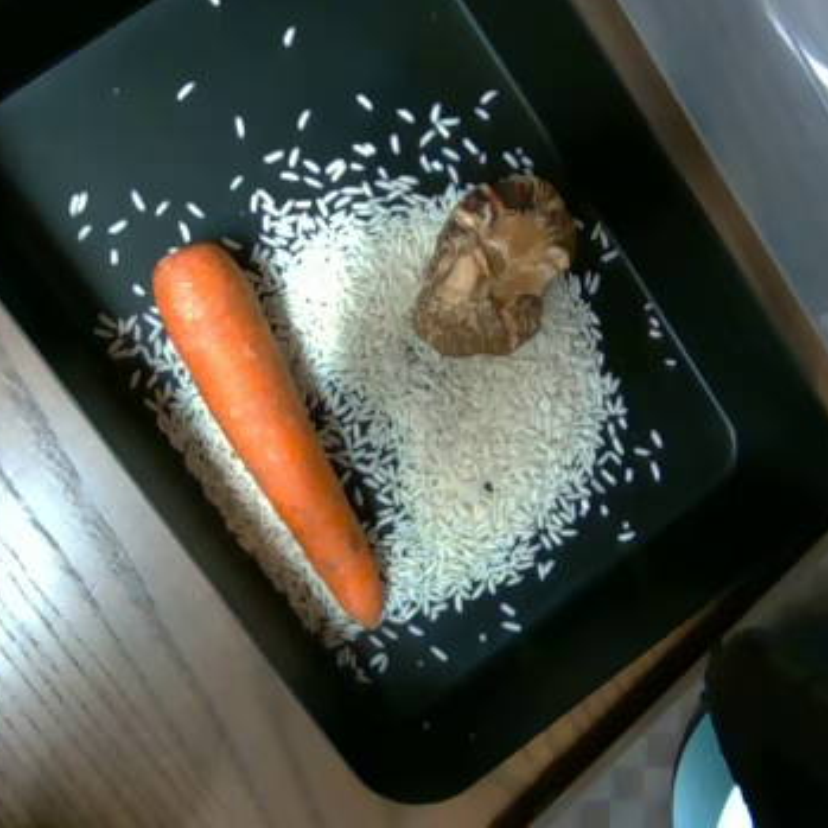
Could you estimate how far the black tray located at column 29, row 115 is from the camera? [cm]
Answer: 24.5 centimeters, roughly.
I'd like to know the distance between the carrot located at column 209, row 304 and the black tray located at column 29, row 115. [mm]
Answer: Somewhere around 91 millimeters.
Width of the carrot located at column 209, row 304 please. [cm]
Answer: Somewhere near 2.4 centimeters.
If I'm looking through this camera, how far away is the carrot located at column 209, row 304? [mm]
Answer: Estimated at 225 millimeters.
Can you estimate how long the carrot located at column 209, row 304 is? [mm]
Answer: 132 millimeters end to end.
